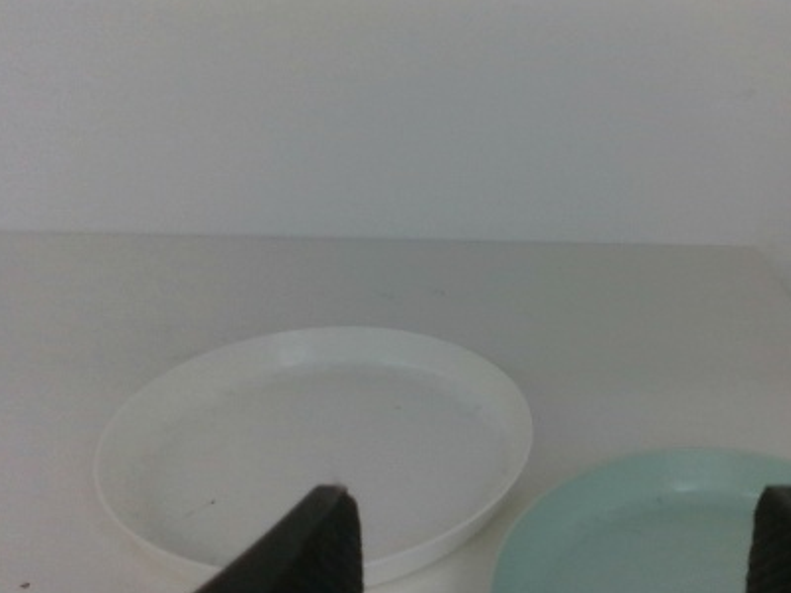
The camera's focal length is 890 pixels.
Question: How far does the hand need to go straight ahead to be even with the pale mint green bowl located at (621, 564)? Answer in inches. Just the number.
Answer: 7.9

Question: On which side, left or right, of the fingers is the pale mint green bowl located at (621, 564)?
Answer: right

